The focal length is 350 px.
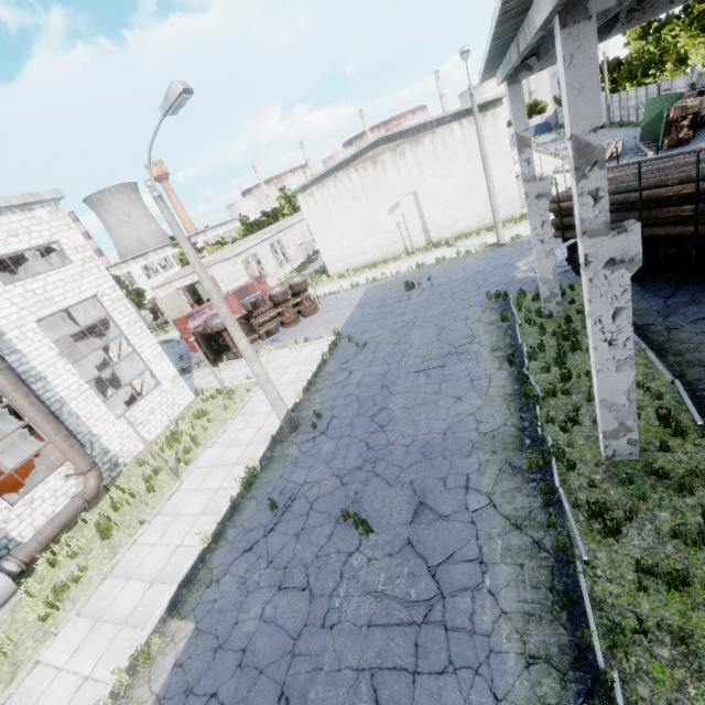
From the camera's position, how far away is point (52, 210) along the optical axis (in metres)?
15.1

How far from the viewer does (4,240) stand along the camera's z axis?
13.5 meters

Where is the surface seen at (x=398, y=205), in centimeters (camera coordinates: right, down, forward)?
(364, -1172, 2809)

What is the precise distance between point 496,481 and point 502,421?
2036 mm

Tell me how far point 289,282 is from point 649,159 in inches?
749

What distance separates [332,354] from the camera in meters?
17.8

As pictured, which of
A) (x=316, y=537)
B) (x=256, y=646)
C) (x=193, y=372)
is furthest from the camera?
(x=193, y=372)

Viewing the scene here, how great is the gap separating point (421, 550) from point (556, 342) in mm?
7828

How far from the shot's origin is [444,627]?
6035 mm

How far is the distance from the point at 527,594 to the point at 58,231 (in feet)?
67.0

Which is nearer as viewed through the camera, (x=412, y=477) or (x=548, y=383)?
(x=412, y=477)

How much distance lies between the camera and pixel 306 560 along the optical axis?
26.8 feet

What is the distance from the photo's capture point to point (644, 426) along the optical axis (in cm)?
785

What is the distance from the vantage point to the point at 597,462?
7559mm

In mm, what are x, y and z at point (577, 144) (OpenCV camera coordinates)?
(3168, -2920, 4957)

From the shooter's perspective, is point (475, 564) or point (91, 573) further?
point (91, 573)

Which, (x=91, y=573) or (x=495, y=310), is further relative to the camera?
(x=495, y=310)

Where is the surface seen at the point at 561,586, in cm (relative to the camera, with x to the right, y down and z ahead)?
(350, 392, 591)

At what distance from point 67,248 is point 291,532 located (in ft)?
51.1

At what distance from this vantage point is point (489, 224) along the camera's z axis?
27.0m

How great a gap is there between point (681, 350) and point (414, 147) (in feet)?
74.1

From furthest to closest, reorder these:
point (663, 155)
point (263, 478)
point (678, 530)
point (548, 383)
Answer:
1. point (663, 155)
2. point (263, 478)
3. point (548, 383)
4. point (678, 530)

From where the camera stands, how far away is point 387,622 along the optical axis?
21.0 ft
